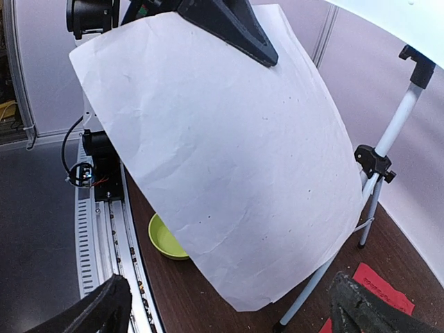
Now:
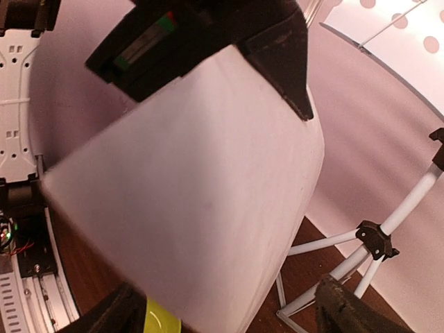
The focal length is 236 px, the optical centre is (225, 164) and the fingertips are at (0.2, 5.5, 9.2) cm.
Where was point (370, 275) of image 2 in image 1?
[377, 192]
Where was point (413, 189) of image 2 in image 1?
[397, 110]
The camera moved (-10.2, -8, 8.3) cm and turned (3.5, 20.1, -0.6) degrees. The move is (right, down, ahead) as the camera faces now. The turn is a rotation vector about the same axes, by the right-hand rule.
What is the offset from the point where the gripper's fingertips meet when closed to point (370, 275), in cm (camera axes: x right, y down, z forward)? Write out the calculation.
Match in image 1: (377, 192)
Lens distortion: too large to triangulate
Depth ≈ 23.7 cm
Right of the camera ≈ 18.4 cm
Down from the camera ≈ 14.0 cm
Offset = (right, down, depth) − fingertips = (18.4, 14.0, 23.7) − (0.2, 5.5, 9.2) = (18.2, 8.5, 14.5) cm
Between the fingers? no
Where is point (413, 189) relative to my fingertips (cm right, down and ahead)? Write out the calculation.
Match in image 1: (397, 110)
Lens distortion: too large to triangulate
Depth ≈ 21.9 cm
Right of the camera ≈ 22.6 cm
Down from the camera ≈ 2.9 cm
Offset = (right, down, depth) − fingertips = (22.6, 2.9, 21.9) − (0.2, 5.5, 9.2) = (22.4, -2.6, 12.7) cm
Between the fingers? no
